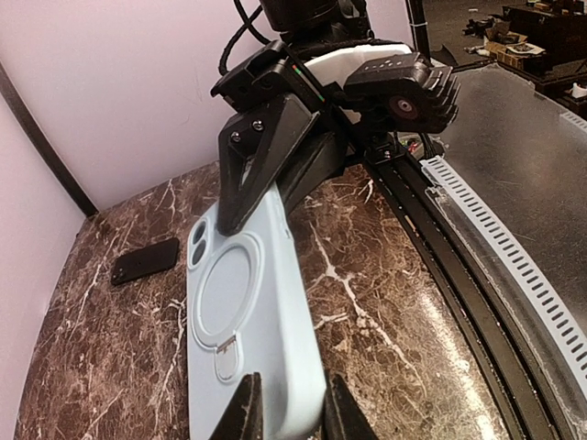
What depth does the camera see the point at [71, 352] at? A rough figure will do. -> 16 inches from the camera.
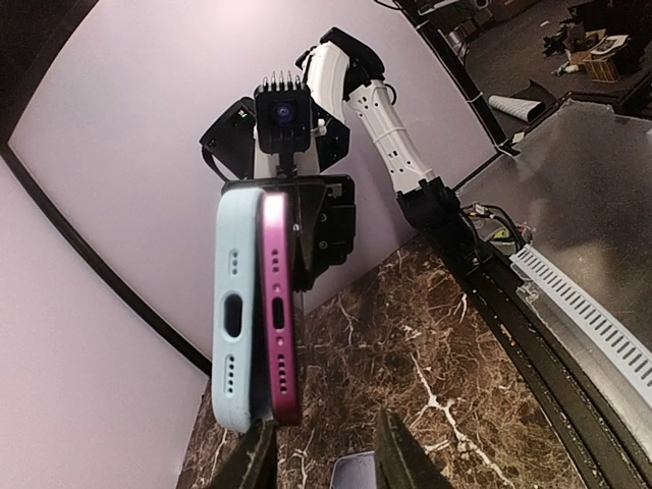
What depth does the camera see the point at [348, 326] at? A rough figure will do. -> 26 inches from the camera.
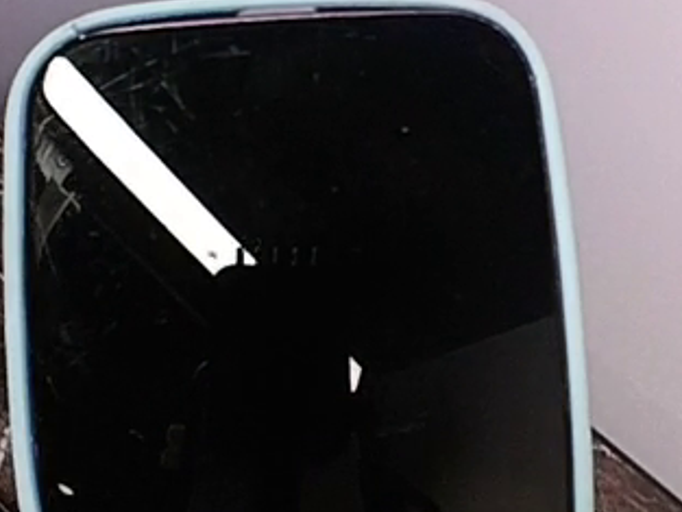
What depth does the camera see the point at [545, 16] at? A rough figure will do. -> 21 inches from the camera.
